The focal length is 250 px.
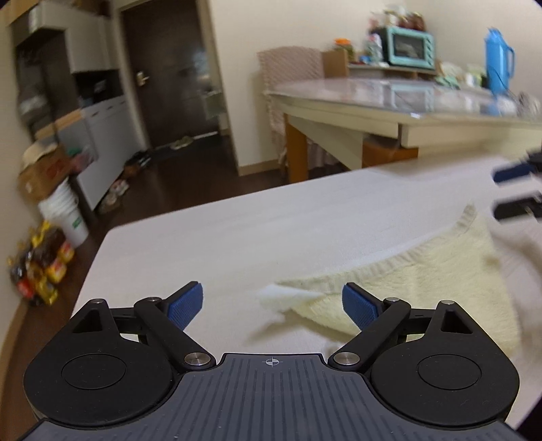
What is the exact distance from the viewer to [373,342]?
69 mm

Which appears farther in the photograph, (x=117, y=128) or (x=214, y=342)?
(x=117, y=128)

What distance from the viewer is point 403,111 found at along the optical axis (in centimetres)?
35.1

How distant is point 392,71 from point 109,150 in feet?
8.399

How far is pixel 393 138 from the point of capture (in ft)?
1.331

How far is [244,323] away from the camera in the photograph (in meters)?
0.190

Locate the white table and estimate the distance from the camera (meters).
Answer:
(236,237), 0.284 meters

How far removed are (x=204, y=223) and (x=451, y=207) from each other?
325mm

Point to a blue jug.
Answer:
(498, 64)

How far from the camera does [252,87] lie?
159.1 cm

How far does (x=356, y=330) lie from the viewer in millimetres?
167

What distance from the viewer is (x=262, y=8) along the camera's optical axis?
1.259 metres

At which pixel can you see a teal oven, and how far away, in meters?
(410, 47), 1.307 meters

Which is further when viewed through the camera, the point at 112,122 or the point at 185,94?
the point at 185,94

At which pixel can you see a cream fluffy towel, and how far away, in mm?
[423, 281], 177 mm

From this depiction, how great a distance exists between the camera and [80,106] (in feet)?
5.036

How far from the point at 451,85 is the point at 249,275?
1250 millimetres

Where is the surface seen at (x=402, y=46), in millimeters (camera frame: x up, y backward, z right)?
(1270, -1302, 933)

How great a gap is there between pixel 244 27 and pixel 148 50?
6.044 feet

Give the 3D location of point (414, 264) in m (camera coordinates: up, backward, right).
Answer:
(-0.036, -0.198, 0.126)

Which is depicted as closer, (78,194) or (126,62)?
(78,194)
